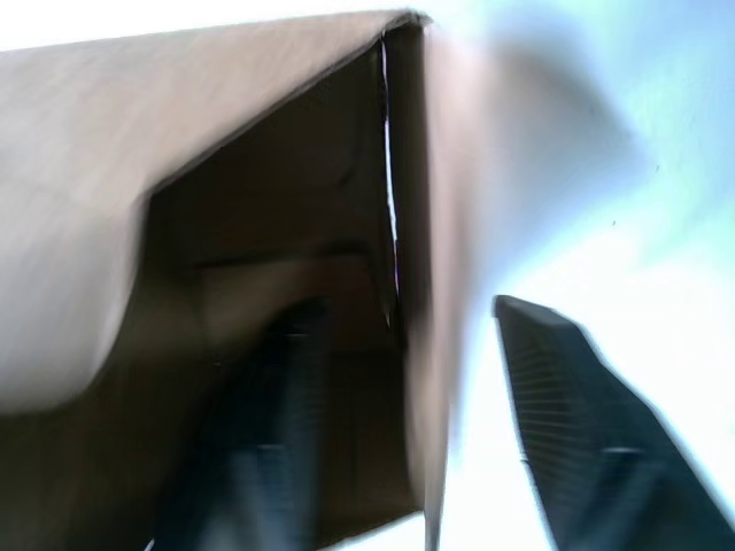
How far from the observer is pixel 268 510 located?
64 mm

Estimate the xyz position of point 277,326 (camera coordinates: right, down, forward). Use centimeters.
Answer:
(-1.6, 0.9, 7.9)

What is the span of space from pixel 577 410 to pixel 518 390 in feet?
0.047

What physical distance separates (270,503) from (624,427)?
0.050 meters

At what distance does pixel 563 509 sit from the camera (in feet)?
0.213

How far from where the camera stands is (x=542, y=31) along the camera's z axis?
120 mm

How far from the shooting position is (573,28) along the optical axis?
0.122 metres

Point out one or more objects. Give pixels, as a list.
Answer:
- box (172, 137)

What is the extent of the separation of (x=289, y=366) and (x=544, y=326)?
0.045 m

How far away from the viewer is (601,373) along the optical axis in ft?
0.222

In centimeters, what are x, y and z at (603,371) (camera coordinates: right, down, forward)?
(3.6, 1.5, 6.8)

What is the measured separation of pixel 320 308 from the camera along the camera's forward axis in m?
0.088

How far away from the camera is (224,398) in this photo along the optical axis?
0.211 ft

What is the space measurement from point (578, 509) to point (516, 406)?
20 mm

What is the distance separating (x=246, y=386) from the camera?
6.7cm
